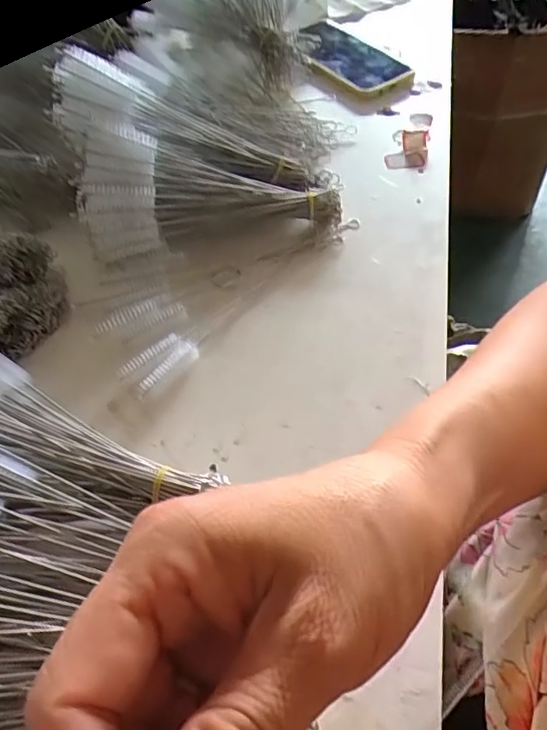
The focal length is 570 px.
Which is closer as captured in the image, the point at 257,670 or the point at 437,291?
the point at 257,670

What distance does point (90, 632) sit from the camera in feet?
0.390

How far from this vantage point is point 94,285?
1.450 feet

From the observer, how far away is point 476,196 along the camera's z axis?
4.645ft

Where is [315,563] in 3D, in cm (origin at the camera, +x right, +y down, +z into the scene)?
(1.0, 4.6, 13.1)

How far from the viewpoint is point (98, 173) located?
0.413m

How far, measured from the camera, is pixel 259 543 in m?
0.132

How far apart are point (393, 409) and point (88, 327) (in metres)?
0.227

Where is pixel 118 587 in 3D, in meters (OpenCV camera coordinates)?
(-0.034, 0.049, 0.125)

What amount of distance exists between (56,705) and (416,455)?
0.106 m

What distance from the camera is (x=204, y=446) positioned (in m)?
0.366

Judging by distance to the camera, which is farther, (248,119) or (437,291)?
(248,119)

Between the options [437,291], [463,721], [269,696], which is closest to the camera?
[269,696]

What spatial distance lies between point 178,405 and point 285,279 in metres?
0.138

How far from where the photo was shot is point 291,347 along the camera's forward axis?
0.418 metres

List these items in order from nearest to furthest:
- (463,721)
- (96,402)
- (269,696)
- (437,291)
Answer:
1. (269,696)
2. (463,721)
3. (96,402)
4. (437,291)

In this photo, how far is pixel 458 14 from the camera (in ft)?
3.470

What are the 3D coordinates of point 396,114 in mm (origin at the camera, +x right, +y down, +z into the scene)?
(125, -254, 580)

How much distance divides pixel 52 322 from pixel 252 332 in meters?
0.147

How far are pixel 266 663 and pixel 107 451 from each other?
0.745ft

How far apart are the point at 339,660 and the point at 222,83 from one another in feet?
1.904

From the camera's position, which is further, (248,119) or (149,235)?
(248,119)

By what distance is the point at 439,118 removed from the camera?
1.878 ft
